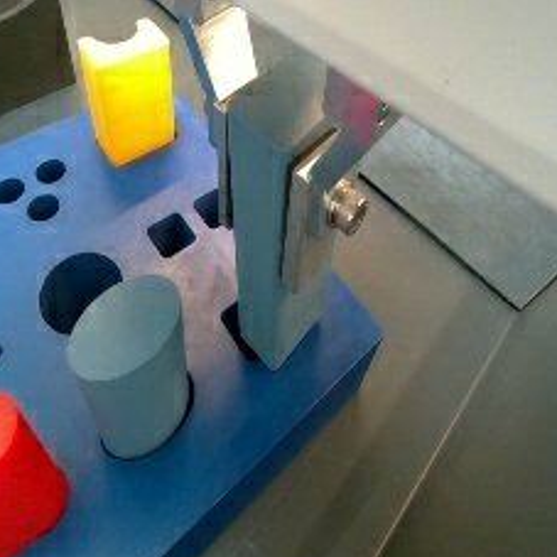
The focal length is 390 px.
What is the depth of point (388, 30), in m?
0.07
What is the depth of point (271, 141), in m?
0.12
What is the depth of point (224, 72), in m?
0.13
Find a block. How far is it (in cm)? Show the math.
Pixel: (128, 84)
Endpoints: (88, 101), (170, 84)
Size in the image = √((170 − 88)² + (101 − 84)²) = 84 px
True size ≈ 5.2 cm
Distance = focal length × true size ÷ size in the image = 390 × 5.2 ÷ 84 = 24.1 cm
